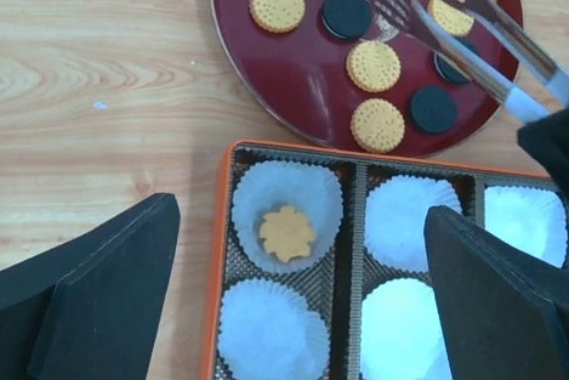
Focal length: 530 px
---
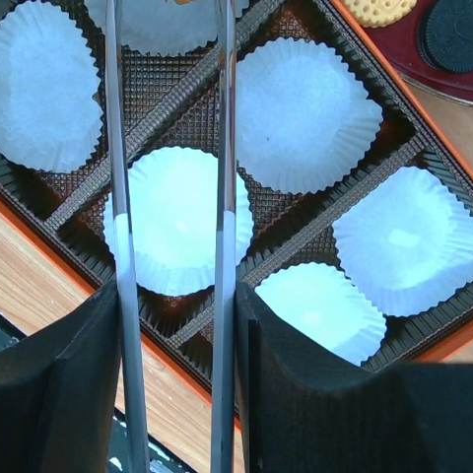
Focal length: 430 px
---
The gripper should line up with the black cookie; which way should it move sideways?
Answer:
right
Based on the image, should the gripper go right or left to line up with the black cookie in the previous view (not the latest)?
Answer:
right
